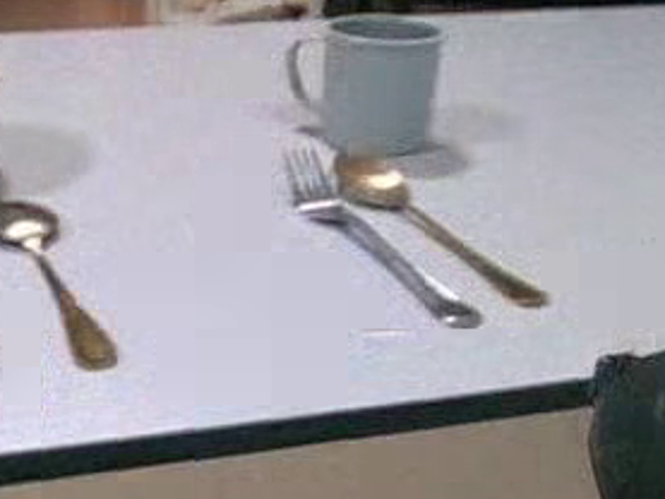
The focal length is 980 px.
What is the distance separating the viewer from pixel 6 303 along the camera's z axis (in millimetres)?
428

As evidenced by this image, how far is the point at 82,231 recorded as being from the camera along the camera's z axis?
0.502 m

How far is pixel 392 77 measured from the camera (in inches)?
24.08

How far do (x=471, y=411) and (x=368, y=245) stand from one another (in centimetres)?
13.3

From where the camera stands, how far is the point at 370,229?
1.671 feet

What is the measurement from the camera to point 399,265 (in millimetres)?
479

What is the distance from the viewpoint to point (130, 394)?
0.371 metres

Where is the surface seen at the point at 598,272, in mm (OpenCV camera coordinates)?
(128, 12, 499)

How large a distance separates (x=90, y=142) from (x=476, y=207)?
25.1 centimetres

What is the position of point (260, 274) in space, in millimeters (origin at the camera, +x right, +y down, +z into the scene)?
(-35, 12, 470)

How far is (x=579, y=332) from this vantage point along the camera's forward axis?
0.441m

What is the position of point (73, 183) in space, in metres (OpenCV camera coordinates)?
(-0.151, -0.038, 0.563)

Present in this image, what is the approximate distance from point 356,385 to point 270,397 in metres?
0.036

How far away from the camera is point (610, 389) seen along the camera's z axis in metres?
0.099

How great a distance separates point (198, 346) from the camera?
406mm

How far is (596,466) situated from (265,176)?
49.8 cm
